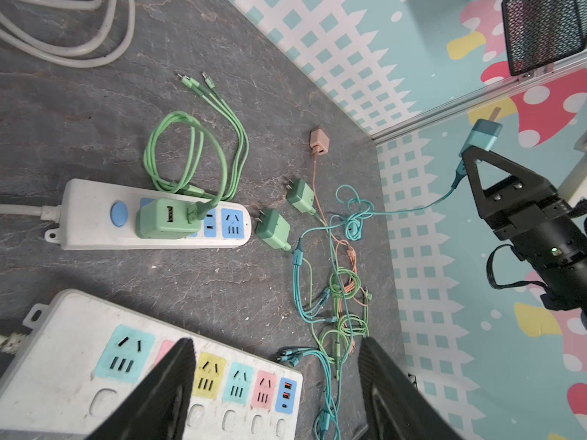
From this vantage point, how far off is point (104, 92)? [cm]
roughly 23.4 cm
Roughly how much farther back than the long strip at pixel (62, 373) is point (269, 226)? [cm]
roughly 19.5 cm
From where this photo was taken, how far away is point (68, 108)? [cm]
roughly 20.8 cm
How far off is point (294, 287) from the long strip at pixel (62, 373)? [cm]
roughly 29.7 cm
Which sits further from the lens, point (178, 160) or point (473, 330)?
point (473, 330)
